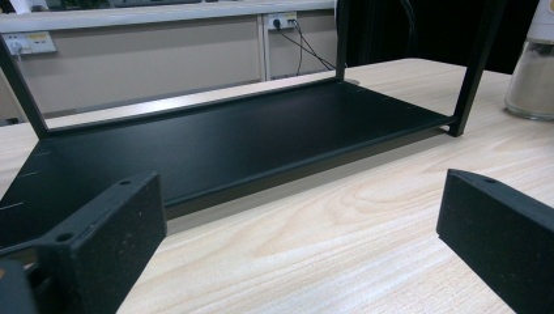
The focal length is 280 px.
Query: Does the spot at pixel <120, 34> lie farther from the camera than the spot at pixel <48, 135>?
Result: yes
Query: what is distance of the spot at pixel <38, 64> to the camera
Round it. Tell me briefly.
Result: Roughly 113 centimetres from the viewpoint.
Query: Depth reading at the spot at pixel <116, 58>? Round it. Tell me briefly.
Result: Depth: 122 centimetres.
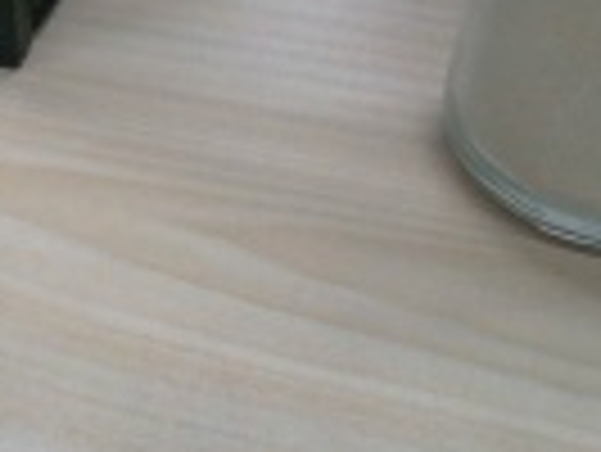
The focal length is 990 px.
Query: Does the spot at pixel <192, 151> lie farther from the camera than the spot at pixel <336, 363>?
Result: yes
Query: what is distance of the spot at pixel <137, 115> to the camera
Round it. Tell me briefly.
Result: Roughly 26 centimetres from the viewpoint.
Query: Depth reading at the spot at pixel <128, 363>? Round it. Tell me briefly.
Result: Depth: 20 centimetres.
